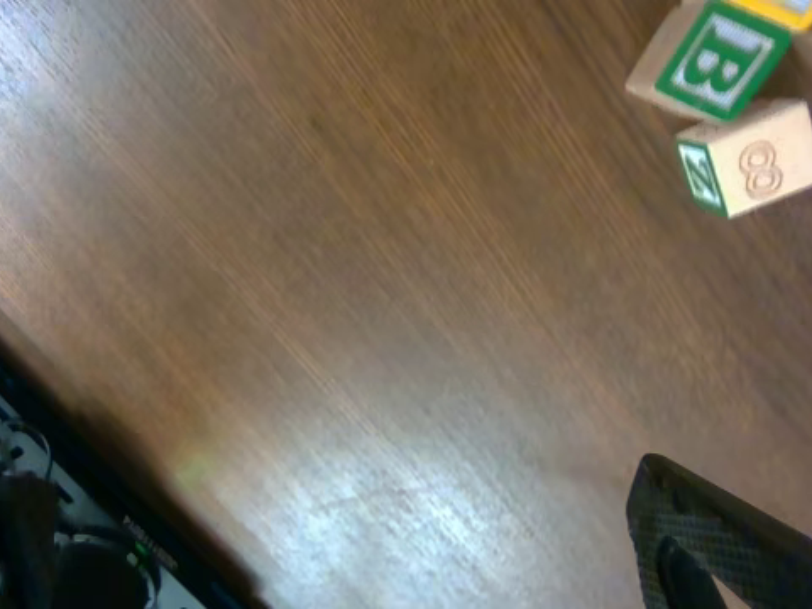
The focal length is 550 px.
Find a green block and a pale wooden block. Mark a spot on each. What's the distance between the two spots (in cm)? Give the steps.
Green block: pixel (733, 49), depth: about 17.8 cm
Pale wooden block: pixel (751, 158), depth: about 18.8 cm
Offset across the image: about 3.6 cm
Depth offset = 18.8 - 17.8 = 1.0 cm
Distance = sqrt(offset across the image^2 + depth offset^2) = sqrt(3.6^2 + 1.0^2) = 3.7 cm
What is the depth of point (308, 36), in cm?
22.7
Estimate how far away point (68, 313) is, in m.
0.303
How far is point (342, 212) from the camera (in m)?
0.253
